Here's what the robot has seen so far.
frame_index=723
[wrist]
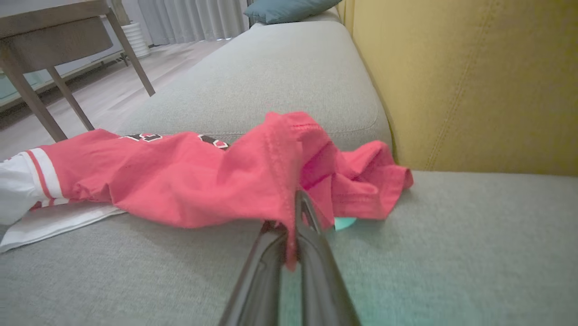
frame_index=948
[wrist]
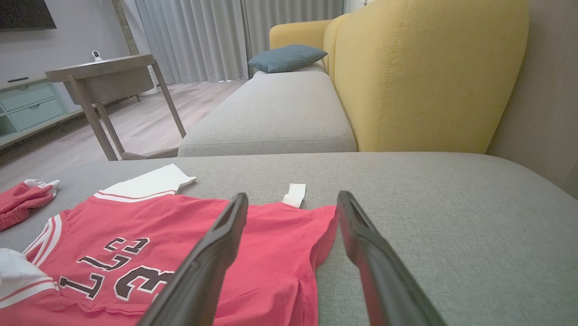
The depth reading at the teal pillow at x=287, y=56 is 160 cm.
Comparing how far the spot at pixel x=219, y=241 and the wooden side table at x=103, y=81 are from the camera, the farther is the wooden side table at x=103, y=81.
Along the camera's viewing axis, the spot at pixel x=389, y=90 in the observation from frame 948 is 50 cm out.
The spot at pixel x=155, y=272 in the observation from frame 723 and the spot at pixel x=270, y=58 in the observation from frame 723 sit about 60 cm from each other.
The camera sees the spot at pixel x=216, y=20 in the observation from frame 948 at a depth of 321 cm.
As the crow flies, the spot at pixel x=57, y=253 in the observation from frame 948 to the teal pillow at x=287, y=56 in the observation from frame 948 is 169 cm.
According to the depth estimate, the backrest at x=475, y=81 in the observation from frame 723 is 24 cm from the camera.
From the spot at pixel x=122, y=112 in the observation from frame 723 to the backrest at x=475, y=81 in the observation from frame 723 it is 179 cm.
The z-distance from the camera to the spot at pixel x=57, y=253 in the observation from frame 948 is 28 cm.
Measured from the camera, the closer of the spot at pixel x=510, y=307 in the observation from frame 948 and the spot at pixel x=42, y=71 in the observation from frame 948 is the spot at pixel x=510, y=307 in the observation from frame 948.
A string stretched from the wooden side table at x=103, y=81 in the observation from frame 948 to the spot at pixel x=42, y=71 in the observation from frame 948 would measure 204 cm.
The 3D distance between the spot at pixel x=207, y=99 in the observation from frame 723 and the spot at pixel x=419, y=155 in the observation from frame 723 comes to 40 cm.
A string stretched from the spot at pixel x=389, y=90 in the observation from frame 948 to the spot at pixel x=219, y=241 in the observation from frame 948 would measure 54 cm.
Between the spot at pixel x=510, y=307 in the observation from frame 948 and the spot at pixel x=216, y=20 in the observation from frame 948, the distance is 411 cm.
